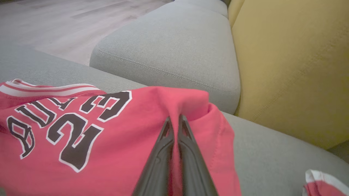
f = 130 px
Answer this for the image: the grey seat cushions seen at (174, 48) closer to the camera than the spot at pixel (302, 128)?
no
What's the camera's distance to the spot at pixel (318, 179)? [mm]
173 millimetres
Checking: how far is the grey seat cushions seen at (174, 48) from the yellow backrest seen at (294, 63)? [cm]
35.3 centimetres
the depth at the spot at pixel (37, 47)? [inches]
36.7 inches
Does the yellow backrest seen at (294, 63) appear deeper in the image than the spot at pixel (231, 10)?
no
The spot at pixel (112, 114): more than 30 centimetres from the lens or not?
no
